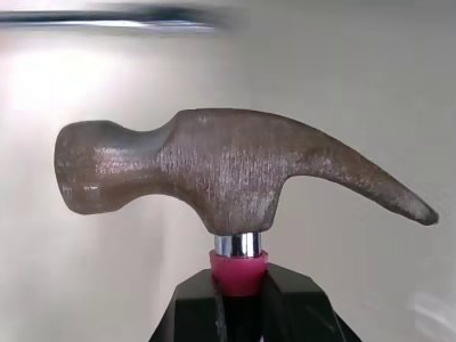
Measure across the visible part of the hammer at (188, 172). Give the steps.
True span ≈ 6.7 cm
Endpoints: (55, 172), (385, 172)
Apparent span = 385 − 55 = 330 px
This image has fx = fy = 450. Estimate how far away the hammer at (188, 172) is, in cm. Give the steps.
Distance = focal length × true span / apparent span = 450 × 6.7 / 330 = 9.1 cm
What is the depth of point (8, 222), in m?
0.148
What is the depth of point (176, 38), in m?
0.142
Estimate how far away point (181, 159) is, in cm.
8.7
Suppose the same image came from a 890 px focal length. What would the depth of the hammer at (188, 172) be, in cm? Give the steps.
Distance = focal length × true span / apparent span = 890 × 6.7 / 330 = 18.1 cm
